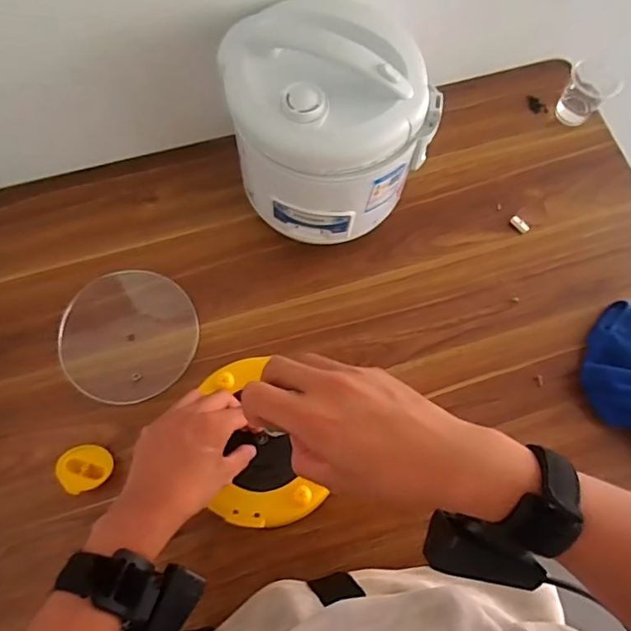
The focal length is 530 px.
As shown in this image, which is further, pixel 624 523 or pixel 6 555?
pixel 6 555

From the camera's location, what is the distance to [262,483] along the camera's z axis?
489 mm

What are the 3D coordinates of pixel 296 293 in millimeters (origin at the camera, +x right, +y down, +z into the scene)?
(-24, -29, 679)

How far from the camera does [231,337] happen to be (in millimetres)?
657

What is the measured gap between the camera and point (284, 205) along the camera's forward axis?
60.0 centimetres

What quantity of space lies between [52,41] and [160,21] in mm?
139

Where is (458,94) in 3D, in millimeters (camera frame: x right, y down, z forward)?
(218, -336, 805)

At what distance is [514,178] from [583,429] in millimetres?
349

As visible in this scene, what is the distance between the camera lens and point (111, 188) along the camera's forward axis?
0.711 meters

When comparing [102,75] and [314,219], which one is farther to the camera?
[102,75]

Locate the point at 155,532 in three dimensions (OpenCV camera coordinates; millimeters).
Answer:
(-112, 153, 375)

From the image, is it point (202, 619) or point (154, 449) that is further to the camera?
point (202, 619)

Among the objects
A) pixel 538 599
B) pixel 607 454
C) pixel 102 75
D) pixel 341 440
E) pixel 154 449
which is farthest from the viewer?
pixel 102 75

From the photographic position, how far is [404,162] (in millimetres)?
575

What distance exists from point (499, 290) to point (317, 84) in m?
0.357

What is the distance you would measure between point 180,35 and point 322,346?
46.4 centimetres

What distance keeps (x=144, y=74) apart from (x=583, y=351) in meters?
0.687

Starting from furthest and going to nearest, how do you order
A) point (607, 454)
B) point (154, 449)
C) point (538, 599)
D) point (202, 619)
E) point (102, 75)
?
1. point (102, 75)
2. point (607, 454)
3. point (202, 619)
4. point (538, 599)
5. point (154, 449)

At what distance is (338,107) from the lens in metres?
0.512

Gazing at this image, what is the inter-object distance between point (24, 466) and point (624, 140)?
172.1 cm

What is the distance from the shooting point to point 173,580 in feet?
1.256

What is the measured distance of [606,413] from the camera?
0.629m

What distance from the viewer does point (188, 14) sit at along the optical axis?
715mm
